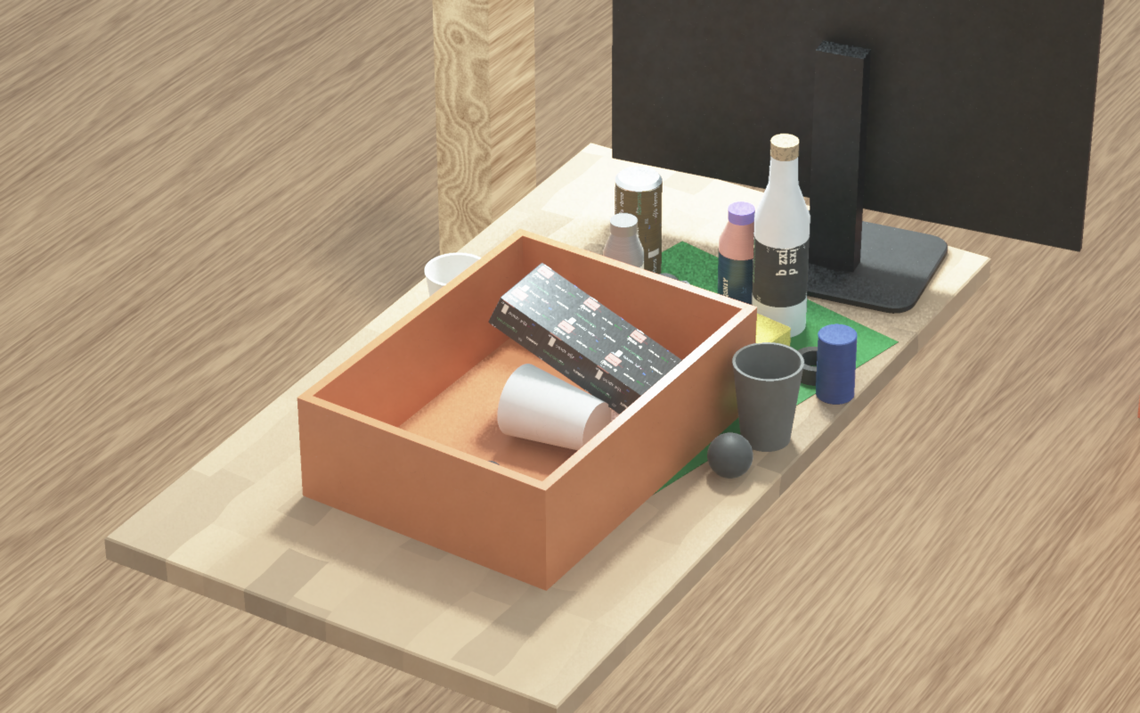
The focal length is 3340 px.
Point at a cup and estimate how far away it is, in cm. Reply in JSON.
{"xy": [767, 393], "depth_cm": 343.4}
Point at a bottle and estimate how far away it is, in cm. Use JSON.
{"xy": [736, 253], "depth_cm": 366.0}
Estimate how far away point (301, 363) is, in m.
5.311
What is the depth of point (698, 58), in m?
3.738
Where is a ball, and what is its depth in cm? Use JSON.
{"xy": [729, 455], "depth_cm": 341.5}
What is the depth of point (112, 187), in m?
5.788
